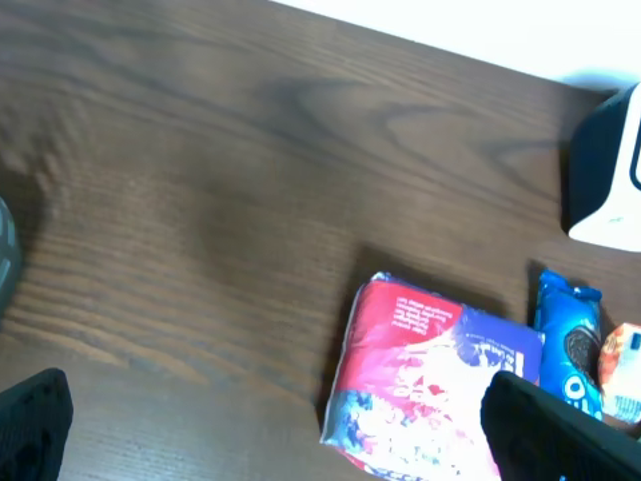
How much reach is still needed along the approach axis to get level with the blue biscuit packet seen at x=569, y=311? Answer in a sentence. Moving straight along its axis, the tool tip reaches the level of the blue biscuit packet seen at x=569, y=311 after 20.6 centimetres.
am i left of the blue biscuit packet seen at x=569, y=311 yes
